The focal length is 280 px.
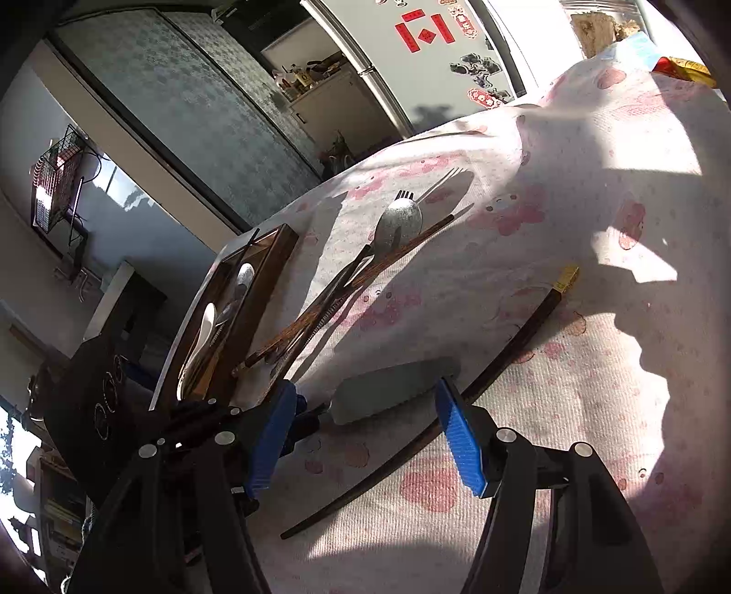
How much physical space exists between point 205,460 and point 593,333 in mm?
169

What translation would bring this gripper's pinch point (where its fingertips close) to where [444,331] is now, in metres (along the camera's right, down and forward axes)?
(0.046, -0.023, 0.032)

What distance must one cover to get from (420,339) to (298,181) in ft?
5.200

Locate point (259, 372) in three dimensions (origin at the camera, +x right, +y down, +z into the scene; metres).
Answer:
(-0.096, 0.059, 0.240)

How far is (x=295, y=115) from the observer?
5.501ft

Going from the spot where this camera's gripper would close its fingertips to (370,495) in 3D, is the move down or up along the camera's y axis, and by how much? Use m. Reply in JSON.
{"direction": "down", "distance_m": 0.065}

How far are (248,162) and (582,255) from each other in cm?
138.5

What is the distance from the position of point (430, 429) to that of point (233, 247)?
508 mm

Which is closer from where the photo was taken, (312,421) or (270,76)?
(312,421)

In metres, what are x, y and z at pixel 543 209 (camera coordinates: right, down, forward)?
(0.128, -0.071, 0.162)

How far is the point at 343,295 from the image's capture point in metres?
0.223

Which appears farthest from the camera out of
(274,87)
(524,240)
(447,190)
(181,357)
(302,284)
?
(274,87)

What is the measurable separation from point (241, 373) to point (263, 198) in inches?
44.39

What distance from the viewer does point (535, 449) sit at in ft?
0.216

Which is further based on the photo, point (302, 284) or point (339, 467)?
point (302, 284)

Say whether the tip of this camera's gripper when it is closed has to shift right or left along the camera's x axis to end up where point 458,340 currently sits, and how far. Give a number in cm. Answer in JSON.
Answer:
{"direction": "right", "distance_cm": 5.2}

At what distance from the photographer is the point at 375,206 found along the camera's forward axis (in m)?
0.291

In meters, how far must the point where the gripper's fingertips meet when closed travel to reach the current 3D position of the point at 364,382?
0.029

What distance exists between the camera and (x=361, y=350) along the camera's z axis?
188 mm

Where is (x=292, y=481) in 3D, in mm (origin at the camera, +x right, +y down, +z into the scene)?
(-48, 116, 157)

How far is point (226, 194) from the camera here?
94.5cm

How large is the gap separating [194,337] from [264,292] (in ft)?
0.559

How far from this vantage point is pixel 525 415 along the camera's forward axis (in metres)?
0.108

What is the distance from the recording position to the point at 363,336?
19.4 centimetres

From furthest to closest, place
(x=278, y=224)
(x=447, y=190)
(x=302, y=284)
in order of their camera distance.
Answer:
1. (x=278, y=224)
2. (x=302, y=284)
3. (x=447, y=190)

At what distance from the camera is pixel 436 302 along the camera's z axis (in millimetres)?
176

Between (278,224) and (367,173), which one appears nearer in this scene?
(367,173)
